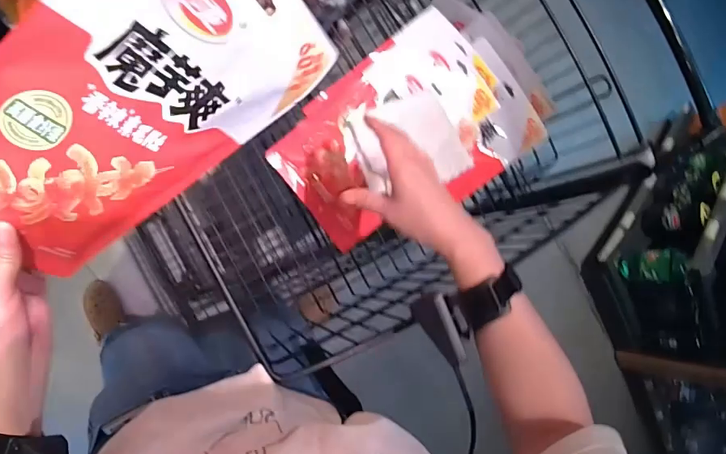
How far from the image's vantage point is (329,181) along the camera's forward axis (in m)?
0.658

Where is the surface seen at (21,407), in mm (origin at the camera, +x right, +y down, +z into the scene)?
(-210, 127, 254)

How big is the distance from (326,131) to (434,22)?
22.6cm

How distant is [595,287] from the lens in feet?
5.212

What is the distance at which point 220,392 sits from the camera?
41.8cm

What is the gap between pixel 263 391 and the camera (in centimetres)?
41.4

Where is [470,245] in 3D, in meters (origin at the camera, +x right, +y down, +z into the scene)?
(0.092, 0.017, 0.416)

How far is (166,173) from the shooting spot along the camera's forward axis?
0.947 ft

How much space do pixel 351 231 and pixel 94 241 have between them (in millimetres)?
398

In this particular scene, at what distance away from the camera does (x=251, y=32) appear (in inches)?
9.33

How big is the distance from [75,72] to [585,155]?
871mm

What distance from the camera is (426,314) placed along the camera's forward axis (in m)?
0.439

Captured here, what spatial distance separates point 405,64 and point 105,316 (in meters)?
0.961

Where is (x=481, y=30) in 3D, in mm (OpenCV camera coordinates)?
(186, -268, 668)

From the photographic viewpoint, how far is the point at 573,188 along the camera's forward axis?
705 millimetres

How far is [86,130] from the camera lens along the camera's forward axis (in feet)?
0.733
